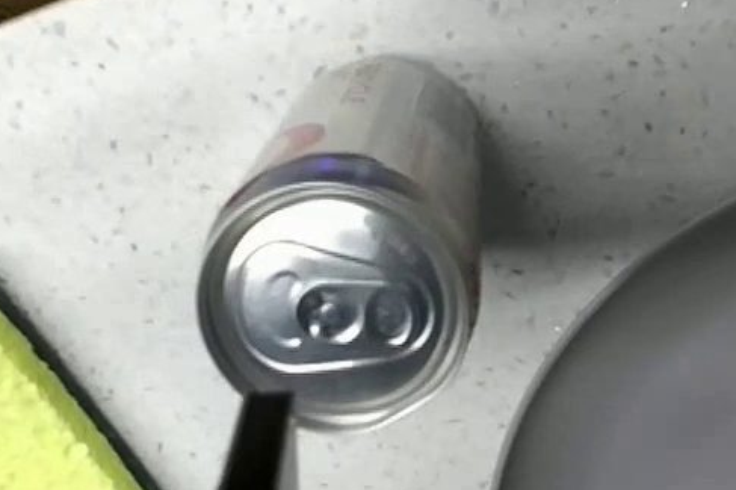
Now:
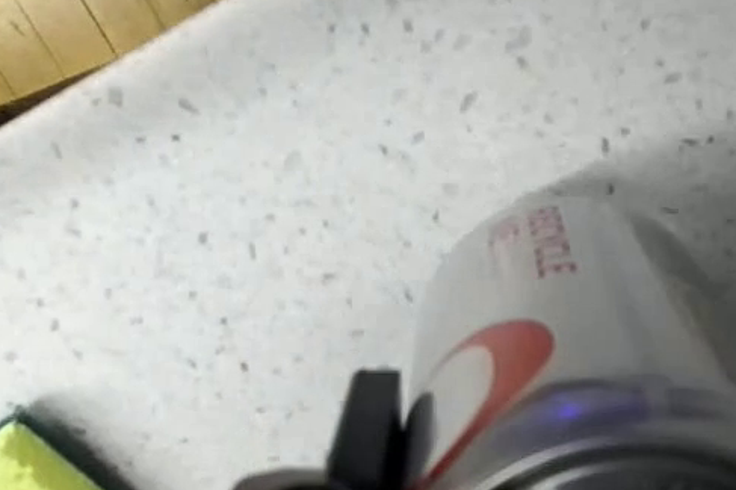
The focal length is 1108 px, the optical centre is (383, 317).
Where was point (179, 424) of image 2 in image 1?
[79, 284]
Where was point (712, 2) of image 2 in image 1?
[499, 26]
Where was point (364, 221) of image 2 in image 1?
[235, 148]
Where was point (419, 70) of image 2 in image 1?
[286, 43]
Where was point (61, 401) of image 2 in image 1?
out of view
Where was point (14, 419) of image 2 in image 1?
out of view
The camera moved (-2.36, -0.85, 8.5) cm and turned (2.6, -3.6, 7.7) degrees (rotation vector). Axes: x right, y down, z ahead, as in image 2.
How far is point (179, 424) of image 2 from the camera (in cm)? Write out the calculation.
Same point in image 1: (79, 284)
Lens distortion: small
Corrected for the turn = (79, 284) rotated by (-2.6, 3.6, -7.7) degrees = (154, 370)
Parallax in y = 370 − 424 = -54 px
Pixels from centre = 370 − 317 = 53 px
Depth = (focal length × move down − pixels from centre × move ahead) ÷ parallax = (1108 × (-0.85) − 53 × 8.5) ÷ (-54) = (-941.8 − 450.5) ÷ (-54) = -1392.3 ÷ (-54) = 25.8 cm
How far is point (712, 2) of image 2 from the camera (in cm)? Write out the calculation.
Same point in image 1: (499, 26)
Lens distortion: small
Corrected for the turn = (499, 26) rotated by (-2.6, 3.6, -7.7) degrees = (531, 60)
Parallax in x = 531 − 712 = -181 px
Pixels from centre = 531 − 383 = 148 px
Depth = (focal length × move right − pixels from centre × move ahead) ÷ parallax = (1108 × (-2.36) − 148 × 8.5) ÷ (-181) = (-2614.88 − 1258) ÷ (-181) = -3872.88 ÷ (-181) = 21.4 cm
